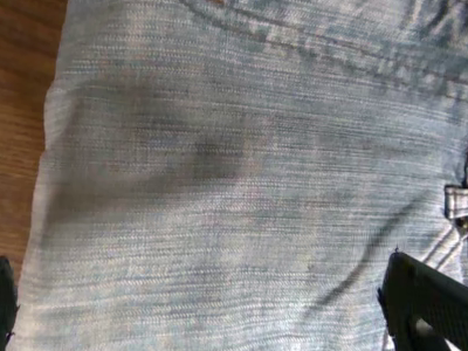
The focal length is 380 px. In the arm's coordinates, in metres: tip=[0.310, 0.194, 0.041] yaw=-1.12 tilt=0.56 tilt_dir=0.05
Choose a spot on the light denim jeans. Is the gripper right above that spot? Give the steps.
Light denim jeans: pixel (311, 104)
Spot straight below the gripper: (180, 252)
Gap right in the image ≈ 0.045 m
Gap up in the image ≈ 0.048 m
Image right, in the arm's axes = (cos(yaw), sin(yaw)) = (cos(-1.12), sin(-1.12)) = (0.436, -0.900)
Image up, in the arm's axes = (-sin(yaw), cos(yaw)) = (0.900, 0.436)
Move = gap right × image right + gap up × image up = 0.045 × (0.436, -0.900) + 0.048 × (0.900, 0.436) = (0.063, -0.020) m
New position = tip + move = (0.310, 0.194) + (0.063, -0.020) = (0.373, 0.174) m
Distance to move = √(0.063² + (-0.020)²) = 0.066 m
Lined up (within 0.02 m)? 0.066 ≥ 0.02, so no
